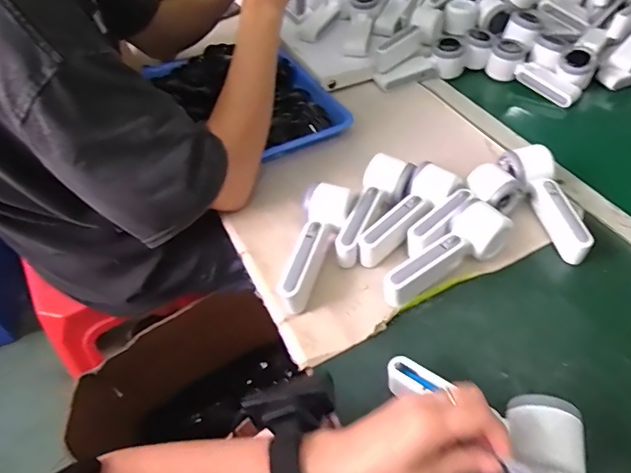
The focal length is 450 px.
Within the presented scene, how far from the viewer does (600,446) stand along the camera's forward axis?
37.9 cm

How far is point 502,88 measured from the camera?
0.825m

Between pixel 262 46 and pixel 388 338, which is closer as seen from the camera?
pixel 388 338

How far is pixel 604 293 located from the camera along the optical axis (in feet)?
1.576

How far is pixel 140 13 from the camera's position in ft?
2.761

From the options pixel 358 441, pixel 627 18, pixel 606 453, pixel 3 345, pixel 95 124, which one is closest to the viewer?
pixel 358 441

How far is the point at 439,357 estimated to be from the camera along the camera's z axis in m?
0.451

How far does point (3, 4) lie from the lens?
1.344 ft

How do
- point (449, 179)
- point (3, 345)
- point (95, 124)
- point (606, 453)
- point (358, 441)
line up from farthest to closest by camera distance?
1. point (3, 345)
2. point (449, 179)
3. point (95, 124)
4. point (606, 453)
5. point (358, 441)

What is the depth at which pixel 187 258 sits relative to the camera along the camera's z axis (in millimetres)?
773

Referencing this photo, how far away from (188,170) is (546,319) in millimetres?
423

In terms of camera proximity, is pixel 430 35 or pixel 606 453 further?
pixel 430 35

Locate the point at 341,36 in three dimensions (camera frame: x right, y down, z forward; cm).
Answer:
(5.0, -36.9, 83.9)

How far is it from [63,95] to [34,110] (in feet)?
0.101

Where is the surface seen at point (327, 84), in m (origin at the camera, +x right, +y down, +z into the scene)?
(0.021, -0.259, 0.774)

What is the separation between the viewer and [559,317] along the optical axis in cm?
46.8

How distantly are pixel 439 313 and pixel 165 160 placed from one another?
0.339 m

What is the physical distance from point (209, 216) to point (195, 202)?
8.57 inches

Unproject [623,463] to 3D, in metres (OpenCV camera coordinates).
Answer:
(0.263, 0.194, 0.368)

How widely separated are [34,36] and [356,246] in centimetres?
35.3

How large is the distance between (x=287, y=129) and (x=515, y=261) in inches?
15.20

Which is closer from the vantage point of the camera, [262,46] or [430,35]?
[262,46]

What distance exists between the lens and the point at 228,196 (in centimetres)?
56.2
